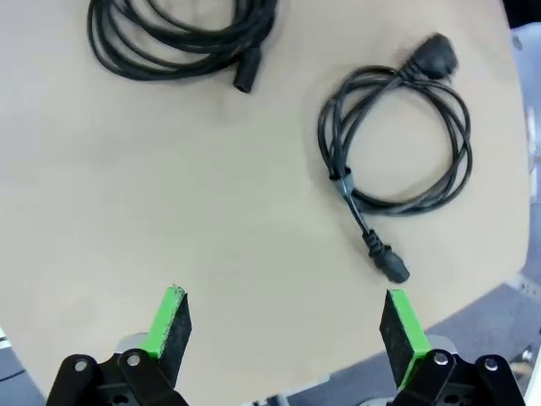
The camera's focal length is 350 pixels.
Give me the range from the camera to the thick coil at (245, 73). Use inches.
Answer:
9.2 inches
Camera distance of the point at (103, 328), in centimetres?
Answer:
26.1 centimetres
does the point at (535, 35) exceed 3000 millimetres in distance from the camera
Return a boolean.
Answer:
false
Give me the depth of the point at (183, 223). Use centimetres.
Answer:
25.9 centimetres
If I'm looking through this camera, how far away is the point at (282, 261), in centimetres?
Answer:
28.4 centimetres
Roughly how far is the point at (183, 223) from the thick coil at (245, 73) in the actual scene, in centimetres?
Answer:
12.1 centimetres
